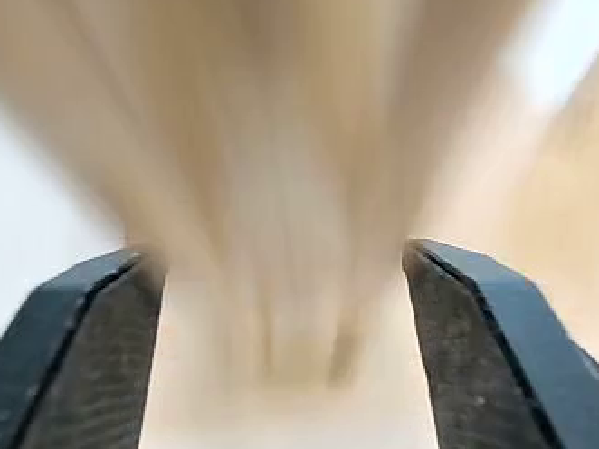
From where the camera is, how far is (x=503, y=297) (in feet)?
0.230

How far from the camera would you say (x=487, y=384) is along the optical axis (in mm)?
68

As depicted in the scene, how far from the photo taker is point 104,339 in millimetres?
72

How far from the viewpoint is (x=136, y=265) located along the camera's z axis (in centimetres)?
7.7

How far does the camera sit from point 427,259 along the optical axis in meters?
0.081

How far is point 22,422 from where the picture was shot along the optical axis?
55 mm

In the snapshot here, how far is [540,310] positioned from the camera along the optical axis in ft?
0.226

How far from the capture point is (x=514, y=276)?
7.4cm

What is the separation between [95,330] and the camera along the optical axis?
7.0 centimetres
